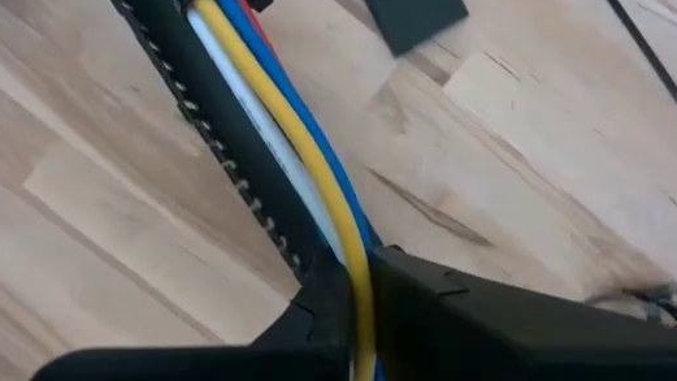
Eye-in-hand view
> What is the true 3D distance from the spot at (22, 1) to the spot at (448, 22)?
approx. 26.9cm
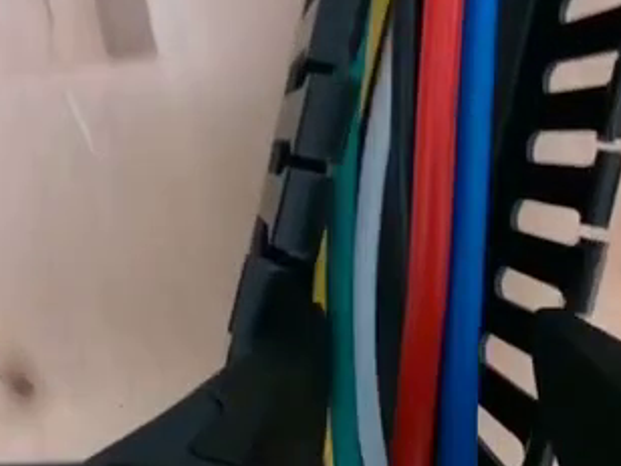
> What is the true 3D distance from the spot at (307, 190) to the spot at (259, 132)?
approx. 4.6cm
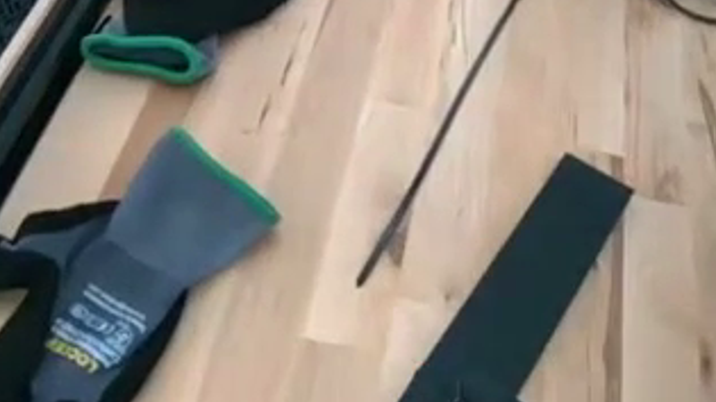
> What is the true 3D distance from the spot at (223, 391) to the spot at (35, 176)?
approx. 17.2cm
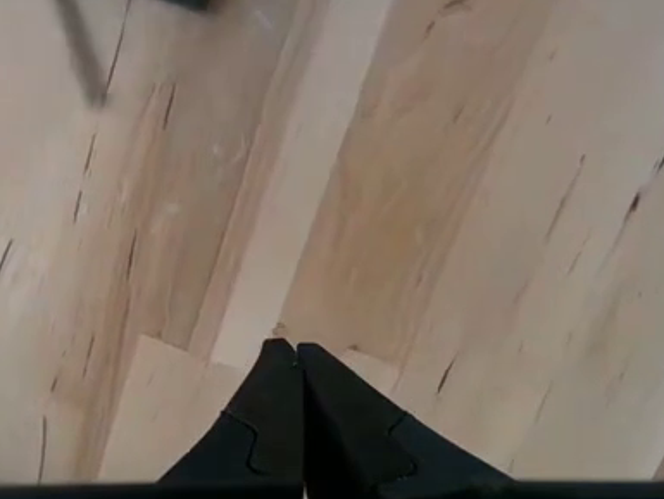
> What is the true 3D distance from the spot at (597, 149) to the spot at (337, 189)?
approx. 8.2cm
